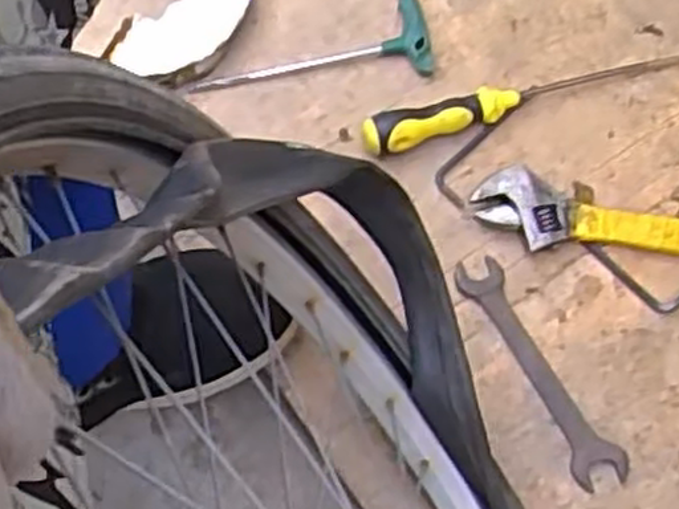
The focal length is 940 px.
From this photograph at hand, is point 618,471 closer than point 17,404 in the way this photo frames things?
No

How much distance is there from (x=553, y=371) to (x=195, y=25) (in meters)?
0.362

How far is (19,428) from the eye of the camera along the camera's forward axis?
0.505 feet

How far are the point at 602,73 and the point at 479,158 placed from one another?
4.71 inches

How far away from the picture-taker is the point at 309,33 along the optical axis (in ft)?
2.415

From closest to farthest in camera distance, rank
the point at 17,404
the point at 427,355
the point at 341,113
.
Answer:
1. the point at 17,404
2. the point at 427,355
3. the point at 341,113

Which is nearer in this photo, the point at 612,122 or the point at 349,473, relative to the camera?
the point at 349,473

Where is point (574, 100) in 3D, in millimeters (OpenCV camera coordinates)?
(178, -117, 726)

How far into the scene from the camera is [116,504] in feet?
2.135

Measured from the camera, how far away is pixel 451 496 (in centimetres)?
59.9

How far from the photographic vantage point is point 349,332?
566 mm

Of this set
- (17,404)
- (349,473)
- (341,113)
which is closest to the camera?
(17,404)

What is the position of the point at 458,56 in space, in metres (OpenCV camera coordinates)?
(0.091, -0.153, 0.732)

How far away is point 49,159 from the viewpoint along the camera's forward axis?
0.354 metres

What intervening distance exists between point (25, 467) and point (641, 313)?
0.585 metres

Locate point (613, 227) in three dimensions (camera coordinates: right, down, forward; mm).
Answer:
(195, -19, 683)

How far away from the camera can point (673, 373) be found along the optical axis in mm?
667

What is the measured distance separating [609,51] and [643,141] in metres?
0.077

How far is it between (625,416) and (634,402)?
1.3cm

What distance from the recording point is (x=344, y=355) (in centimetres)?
57.1

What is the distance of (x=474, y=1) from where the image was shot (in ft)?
2.460

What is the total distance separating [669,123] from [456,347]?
0.280 meters
